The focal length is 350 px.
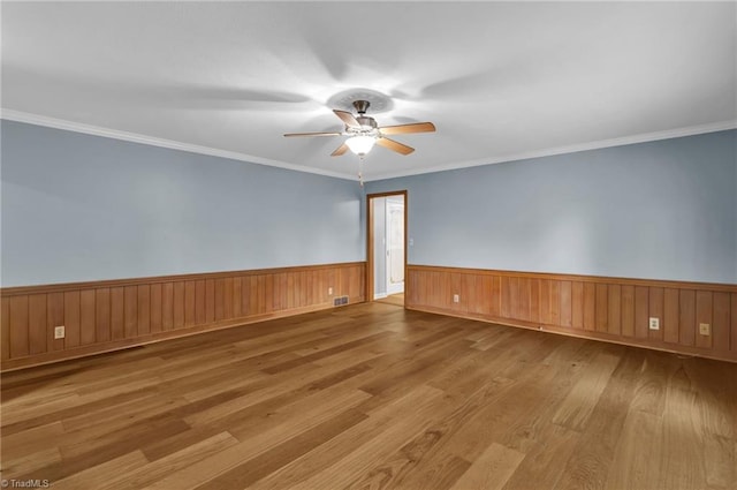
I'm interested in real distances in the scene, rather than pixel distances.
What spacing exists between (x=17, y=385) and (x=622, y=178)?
6.26m

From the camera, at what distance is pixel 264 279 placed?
514 cm

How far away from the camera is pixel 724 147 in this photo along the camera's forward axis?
345cm

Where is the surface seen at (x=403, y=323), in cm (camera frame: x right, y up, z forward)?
(50, -112, 496)

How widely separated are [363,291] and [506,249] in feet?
9.23

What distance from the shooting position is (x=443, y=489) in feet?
5.56

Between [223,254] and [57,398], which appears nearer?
[57,398]

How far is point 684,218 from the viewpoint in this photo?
3643 millimetres

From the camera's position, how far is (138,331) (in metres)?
3.97

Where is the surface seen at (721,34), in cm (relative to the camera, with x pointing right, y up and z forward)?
(196, 117, 192)

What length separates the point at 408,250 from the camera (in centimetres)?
600

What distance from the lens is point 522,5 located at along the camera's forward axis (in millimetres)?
1706

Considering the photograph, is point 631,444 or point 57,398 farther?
point 57,398

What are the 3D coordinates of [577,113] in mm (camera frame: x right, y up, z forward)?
(1908, 1198, 3160)

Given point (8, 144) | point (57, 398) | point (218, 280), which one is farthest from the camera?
point (218, 280)

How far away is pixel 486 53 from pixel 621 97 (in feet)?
4.79

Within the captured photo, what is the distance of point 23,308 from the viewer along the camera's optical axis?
3271 millimetres

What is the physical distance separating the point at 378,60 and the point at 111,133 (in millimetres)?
3159

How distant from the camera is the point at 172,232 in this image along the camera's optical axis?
4.20m

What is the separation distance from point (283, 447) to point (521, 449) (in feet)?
4.54

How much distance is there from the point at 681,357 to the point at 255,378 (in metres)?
4.22

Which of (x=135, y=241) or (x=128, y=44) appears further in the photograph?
(x=135, y=241)

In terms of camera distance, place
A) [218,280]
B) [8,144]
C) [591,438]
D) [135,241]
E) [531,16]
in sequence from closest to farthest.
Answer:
[531,16] → [591,438] → [8,144] → [135,241] → [218,280]
